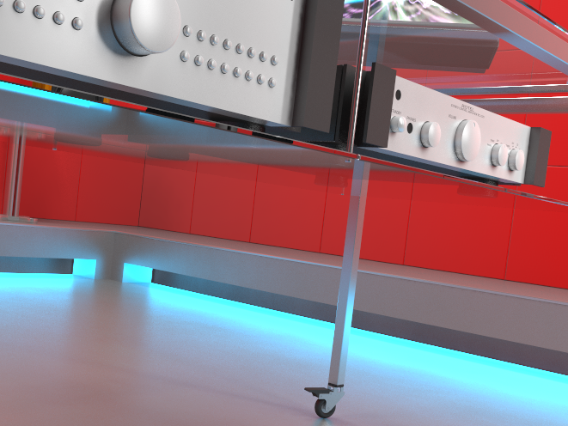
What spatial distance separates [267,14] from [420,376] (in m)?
1.76

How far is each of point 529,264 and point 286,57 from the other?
2.86 m

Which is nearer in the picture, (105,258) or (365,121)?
(365,121)

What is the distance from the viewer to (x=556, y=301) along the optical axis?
242cm

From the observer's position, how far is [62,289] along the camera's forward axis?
10.5 ft

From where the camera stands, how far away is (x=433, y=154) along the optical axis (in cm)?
87

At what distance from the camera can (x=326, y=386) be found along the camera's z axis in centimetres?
194

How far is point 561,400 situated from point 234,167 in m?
1.51

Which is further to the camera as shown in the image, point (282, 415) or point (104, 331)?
point (104, 331)

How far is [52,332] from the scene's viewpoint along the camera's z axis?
7.22 feet

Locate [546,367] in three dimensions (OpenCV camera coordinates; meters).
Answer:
(0.88, 0.52, 2.62)

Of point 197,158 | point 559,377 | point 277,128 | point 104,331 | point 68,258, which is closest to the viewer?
point 277,128

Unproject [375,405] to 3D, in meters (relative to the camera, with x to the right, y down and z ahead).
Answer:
(0.22, 0.45, 1.79)

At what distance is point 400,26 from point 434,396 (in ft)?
3.96

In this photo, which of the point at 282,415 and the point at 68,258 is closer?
the point at 282,415

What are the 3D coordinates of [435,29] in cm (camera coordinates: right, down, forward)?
(20, -24, 104)

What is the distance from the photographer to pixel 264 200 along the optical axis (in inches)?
169

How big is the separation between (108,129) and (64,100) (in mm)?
172

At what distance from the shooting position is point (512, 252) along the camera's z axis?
132 inches

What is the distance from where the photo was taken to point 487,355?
2757 mm

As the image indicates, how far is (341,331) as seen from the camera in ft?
5.30

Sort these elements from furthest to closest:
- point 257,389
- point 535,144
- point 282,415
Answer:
point 257,389 → point 282,415 → point 535,144

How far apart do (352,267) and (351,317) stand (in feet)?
0.35
